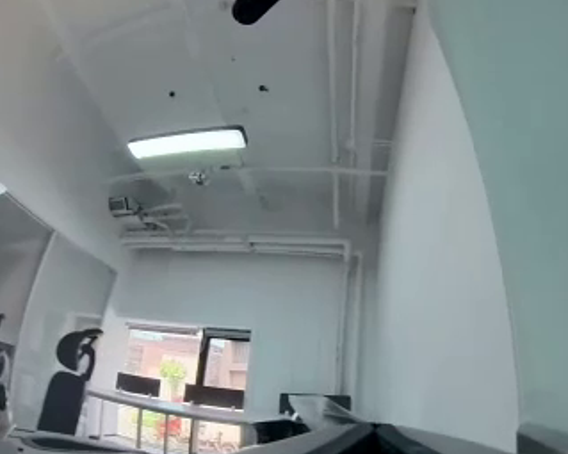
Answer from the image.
### In this photo, does the surface at column 308, row 292 lie less than 6.2 metres from the point the shot was taken from?
A. No
B. Yes
B

### What's the range from the camera to the surface at column 266, row 355?
A. 0.75 metres
B. 1.96 metres
C. 1.21 metres
D. 3.19 metres
D

### Depth reading at the surface at column 317, row 410?
A. 0.51 metres
B. 1.09 metres
B

